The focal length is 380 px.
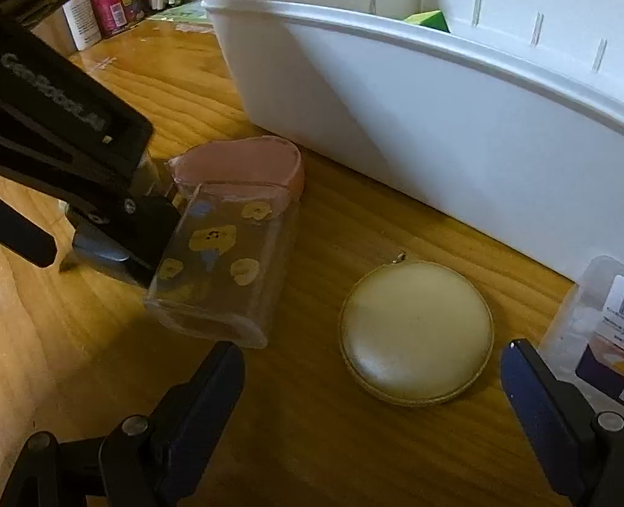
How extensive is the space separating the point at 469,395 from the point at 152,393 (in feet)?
0.40

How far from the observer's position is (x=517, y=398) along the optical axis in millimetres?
90

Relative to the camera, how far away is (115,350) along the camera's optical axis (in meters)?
0.15

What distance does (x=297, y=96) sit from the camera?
169mm

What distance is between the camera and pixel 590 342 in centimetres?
9.0

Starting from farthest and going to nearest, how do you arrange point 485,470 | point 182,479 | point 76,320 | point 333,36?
point 76,320 → point 333,36 → point 485,470 → point 182,479

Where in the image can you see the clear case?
[223,266]

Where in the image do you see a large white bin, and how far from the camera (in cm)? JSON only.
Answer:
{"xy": [522, 127], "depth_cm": 10.0}

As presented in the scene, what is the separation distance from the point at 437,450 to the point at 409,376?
0.03 m

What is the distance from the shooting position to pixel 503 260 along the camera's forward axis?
5.84 inches

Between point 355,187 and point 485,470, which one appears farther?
point 355,187

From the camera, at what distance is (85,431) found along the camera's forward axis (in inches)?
5.10

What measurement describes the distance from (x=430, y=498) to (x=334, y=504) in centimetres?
3.2

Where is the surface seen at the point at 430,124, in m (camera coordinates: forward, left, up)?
(0.127, -0.042, 0.047)

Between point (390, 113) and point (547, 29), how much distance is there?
0.768ft

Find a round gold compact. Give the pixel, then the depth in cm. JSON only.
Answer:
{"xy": [416, 340], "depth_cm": 11.9}

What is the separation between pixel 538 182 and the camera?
11.1cm

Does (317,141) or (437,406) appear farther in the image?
(317,141)

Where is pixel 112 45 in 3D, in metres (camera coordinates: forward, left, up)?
(0.408, 0.283, 0.272)

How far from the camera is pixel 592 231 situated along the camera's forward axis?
0.350 feet
